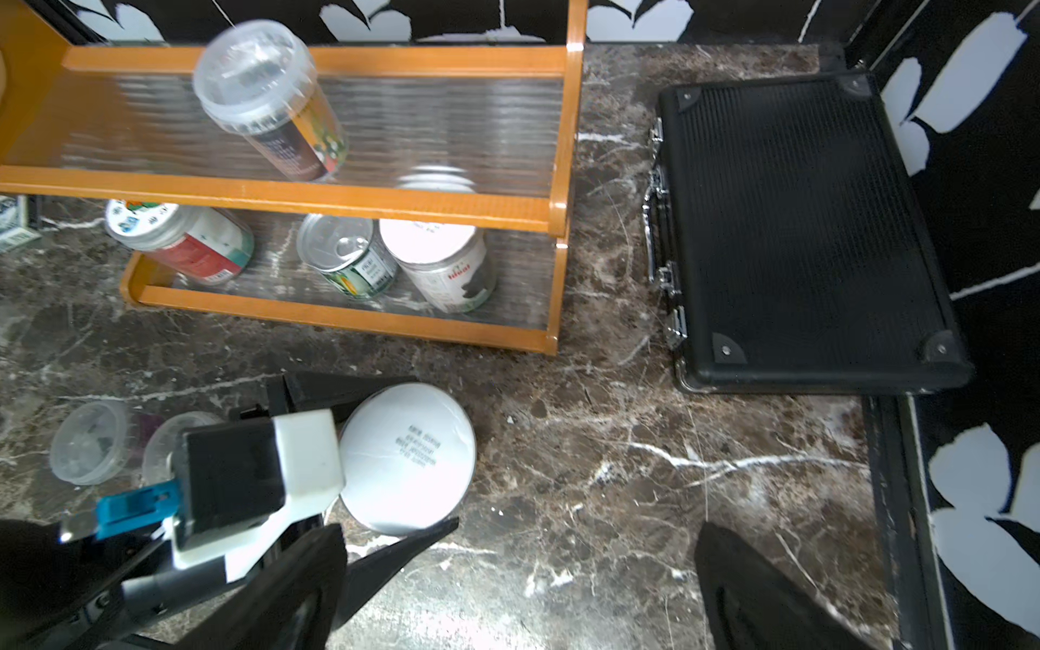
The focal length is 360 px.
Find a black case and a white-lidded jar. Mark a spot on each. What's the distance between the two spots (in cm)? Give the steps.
Black case: pixel (796, 269), depth: about 30.9 cm
White-lidded jar: pixel (254, 79), depth: about 22.2 cm
Gap in the image plane: about 40.9 cm
Depth gap = 30.9 - 22.2 = 8.7 cm
Total distance = sqrt(gap in the image plane^2 + depth gap^2) = sqrt(40.9^2 + 8.7^2) = 41.8 cm
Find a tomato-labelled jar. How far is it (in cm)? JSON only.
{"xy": [193, 238], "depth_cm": 36.1}
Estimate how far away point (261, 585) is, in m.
0.071
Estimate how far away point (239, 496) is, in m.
0.116
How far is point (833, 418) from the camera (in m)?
0.329
